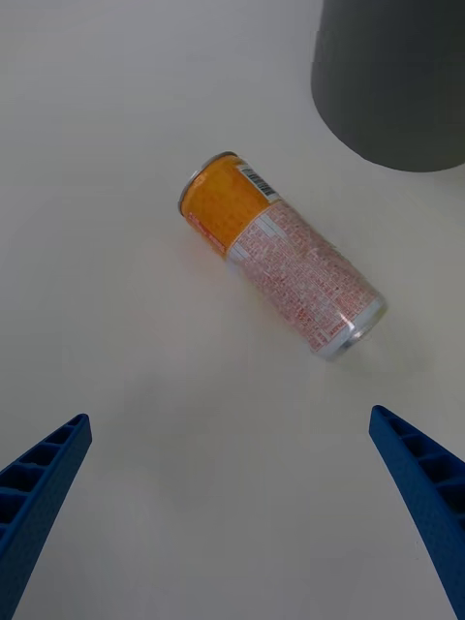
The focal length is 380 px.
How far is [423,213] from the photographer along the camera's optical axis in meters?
0.28

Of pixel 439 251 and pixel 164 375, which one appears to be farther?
pixel 439 251

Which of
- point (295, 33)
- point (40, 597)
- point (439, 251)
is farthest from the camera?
point (295, 33)

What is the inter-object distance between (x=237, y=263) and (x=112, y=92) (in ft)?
0.61

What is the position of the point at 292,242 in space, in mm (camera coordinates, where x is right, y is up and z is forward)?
(34, 38, 211)

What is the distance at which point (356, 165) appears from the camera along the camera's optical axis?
28.9 centimetres

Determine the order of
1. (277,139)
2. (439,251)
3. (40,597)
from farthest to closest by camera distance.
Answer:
(277,139) → (439,251) → (40,597)

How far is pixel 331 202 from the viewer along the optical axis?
27.9cm

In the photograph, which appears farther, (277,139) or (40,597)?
(277,139)

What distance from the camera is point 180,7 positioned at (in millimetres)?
325

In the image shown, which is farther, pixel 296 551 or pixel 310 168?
pixel 310 168

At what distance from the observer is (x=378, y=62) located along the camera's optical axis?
22.1 centimetres

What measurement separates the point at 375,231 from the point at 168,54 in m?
0.22

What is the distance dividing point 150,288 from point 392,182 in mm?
197

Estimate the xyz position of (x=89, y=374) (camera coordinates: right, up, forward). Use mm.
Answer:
(-88, -40, 237)

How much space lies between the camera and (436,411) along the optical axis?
240 millimetres

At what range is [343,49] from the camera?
238 millimetres

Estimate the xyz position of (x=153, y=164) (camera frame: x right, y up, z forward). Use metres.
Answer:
(-0.058, 0.109, 0.281)

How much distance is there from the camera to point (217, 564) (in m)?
0.21

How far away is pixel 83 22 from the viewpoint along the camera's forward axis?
315 mm

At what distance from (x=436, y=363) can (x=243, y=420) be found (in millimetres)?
133

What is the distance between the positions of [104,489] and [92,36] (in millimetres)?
347

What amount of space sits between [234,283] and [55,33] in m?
0.26
